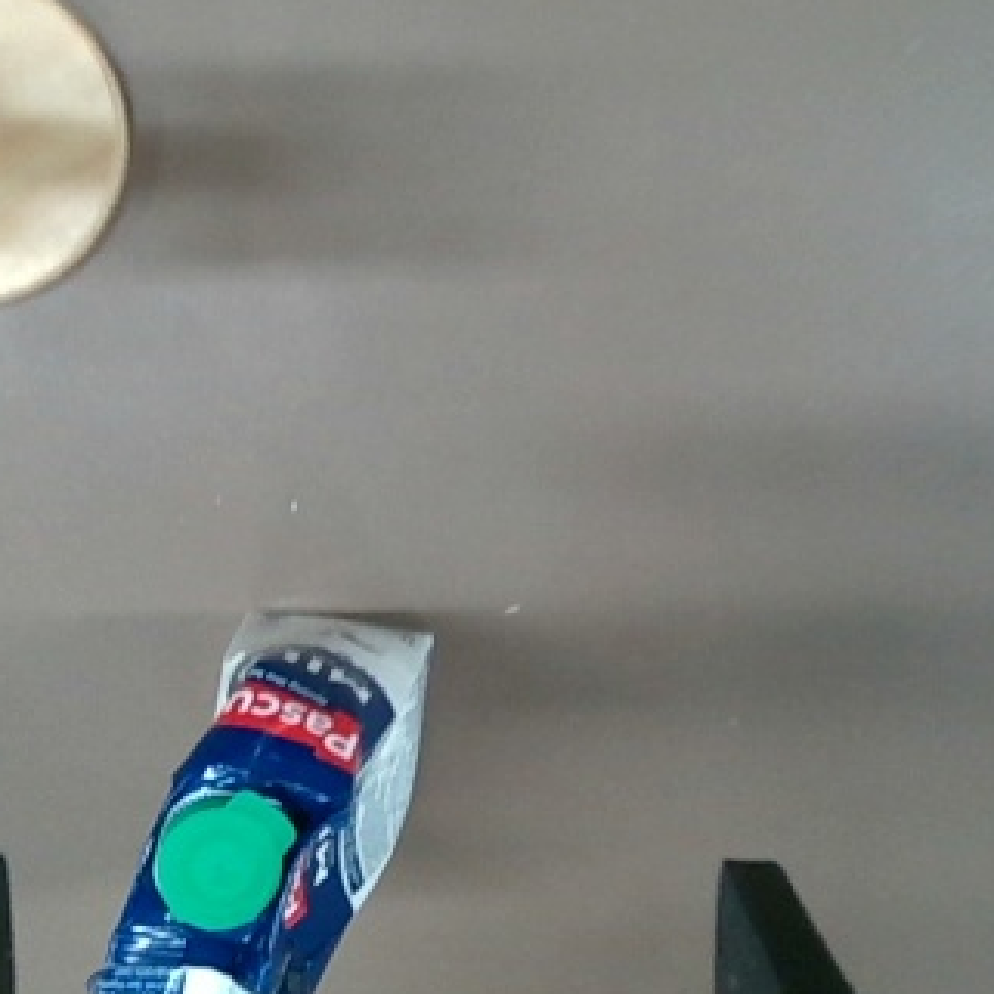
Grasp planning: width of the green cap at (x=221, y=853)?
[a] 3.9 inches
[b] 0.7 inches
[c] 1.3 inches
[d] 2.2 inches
c

